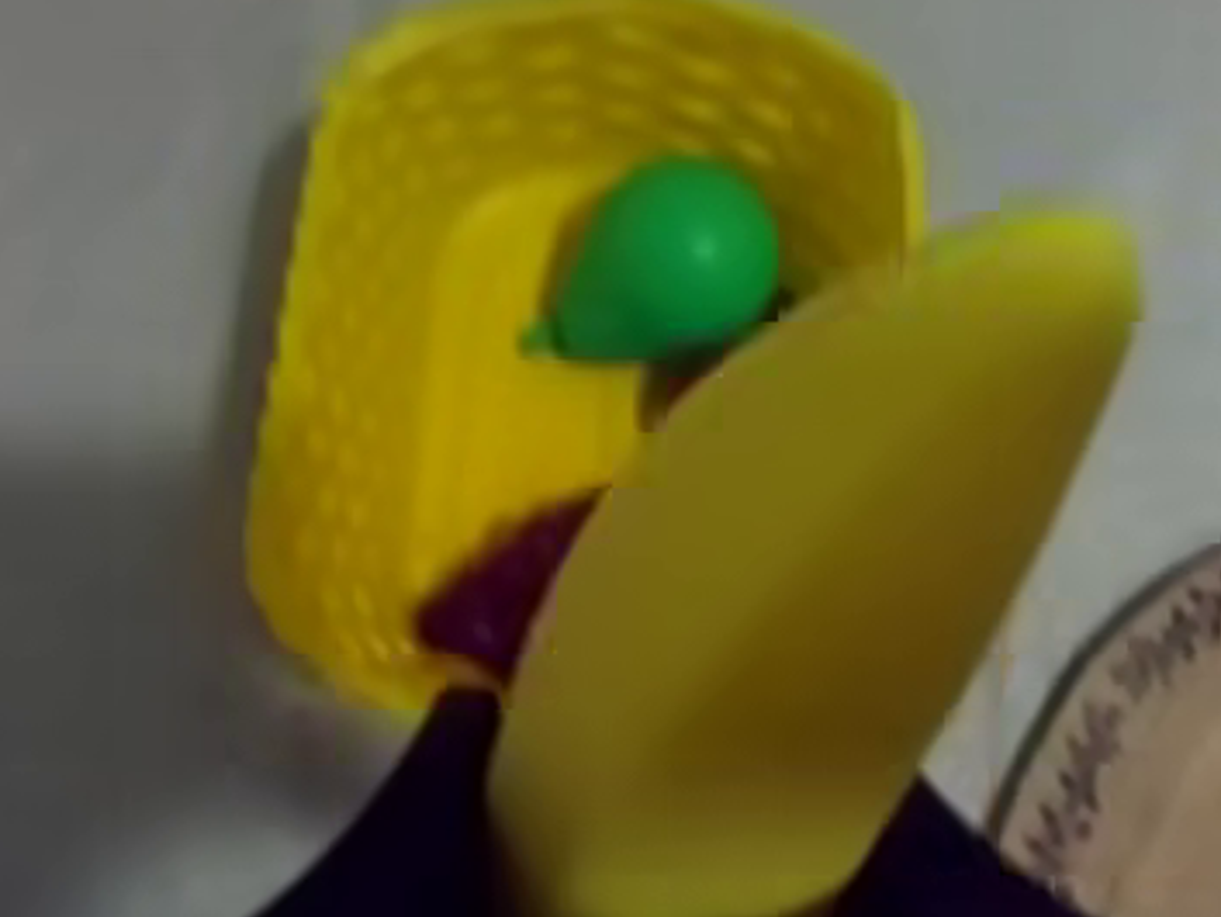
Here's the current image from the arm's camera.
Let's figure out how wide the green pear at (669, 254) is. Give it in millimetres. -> approx. 77 mm
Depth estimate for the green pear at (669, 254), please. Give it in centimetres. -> approx. 46.1 cm
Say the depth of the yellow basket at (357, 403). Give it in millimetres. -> approx. 459 mm
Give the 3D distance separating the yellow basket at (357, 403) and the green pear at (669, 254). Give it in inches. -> approx. 4.7 in
